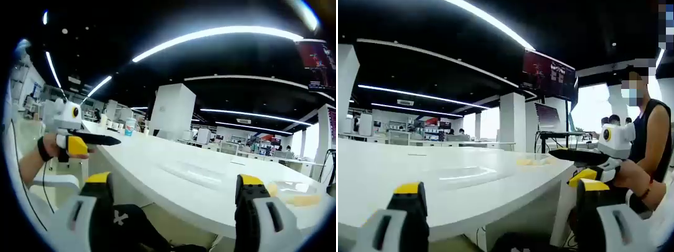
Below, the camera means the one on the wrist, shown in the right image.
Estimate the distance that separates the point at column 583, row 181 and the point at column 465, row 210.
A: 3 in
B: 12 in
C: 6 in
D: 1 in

C

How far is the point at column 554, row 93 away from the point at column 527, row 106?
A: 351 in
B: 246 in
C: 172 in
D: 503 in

C

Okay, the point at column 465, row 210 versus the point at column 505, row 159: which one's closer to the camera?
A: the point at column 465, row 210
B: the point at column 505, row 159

A

